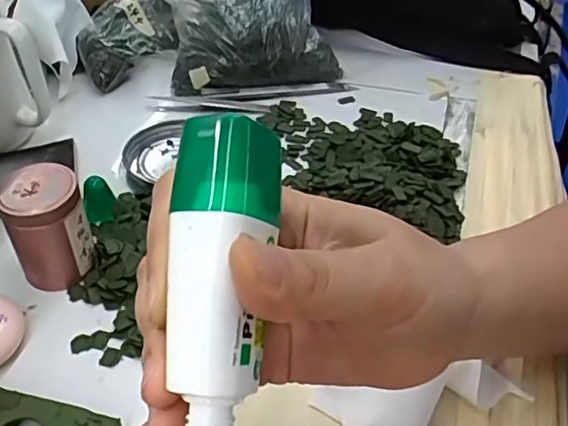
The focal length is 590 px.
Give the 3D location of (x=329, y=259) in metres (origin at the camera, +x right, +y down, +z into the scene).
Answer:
(0.012, 0.013, 0.168)

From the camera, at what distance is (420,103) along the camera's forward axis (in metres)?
0.507

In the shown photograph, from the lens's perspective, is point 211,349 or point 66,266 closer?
point 211,349

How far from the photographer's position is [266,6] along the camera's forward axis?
0.491 m

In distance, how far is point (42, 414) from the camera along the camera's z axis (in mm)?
278

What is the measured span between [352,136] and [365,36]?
0.164m

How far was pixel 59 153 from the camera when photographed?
446 mm

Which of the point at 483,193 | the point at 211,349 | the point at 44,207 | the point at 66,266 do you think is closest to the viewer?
the point at 211,349

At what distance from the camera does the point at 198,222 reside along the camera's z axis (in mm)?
156

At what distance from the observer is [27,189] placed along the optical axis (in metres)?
0.325

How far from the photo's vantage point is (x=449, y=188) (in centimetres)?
41.8

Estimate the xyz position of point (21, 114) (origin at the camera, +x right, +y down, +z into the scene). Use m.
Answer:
(-0.199, -0.075, 0.437)

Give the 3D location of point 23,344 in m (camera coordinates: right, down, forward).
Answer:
(-0.145, 0.073, 0.326)

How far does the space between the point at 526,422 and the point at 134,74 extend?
420mm

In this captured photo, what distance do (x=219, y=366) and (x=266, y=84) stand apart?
38.4 centimetres

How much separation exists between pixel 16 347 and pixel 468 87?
0.414 meters

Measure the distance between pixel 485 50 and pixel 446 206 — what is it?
0.736 ft

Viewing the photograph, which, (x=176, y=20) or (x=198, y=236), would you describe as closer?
(x=198, y=236)

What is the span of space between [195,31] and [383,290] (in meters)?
0.385

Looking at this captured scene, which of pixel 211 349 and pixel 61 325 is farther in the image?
pixel 61 325

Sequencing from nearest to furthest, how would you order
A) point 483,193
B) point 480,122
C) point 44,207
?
point 44,207
point 483,193
point 480,122

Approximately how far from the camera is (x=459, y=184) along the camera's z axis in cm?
42.3

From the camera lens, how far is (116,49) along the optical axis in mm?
505
